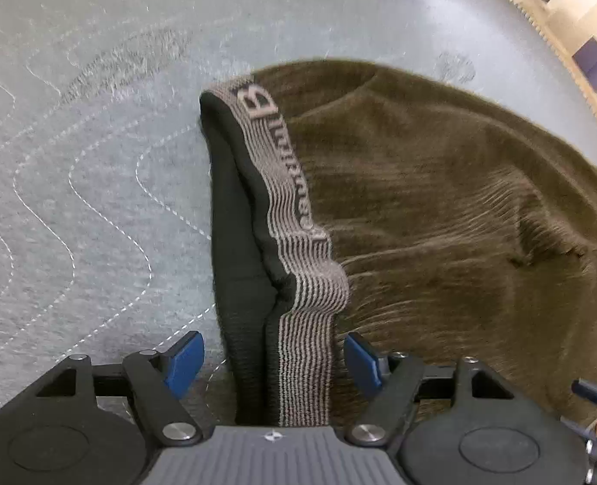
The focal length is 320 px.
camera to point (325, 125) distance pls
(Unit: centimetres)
22.7
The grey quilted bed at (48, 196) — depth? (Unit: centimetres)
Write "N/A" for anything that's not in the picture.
18.3
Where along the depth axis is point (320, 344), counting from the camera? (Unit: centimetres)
16.7
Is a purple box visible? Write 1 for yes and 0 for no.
0
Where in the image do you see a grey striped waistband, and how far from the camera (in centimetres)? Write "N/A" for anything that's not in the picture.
(297, 230), 18.8 cm
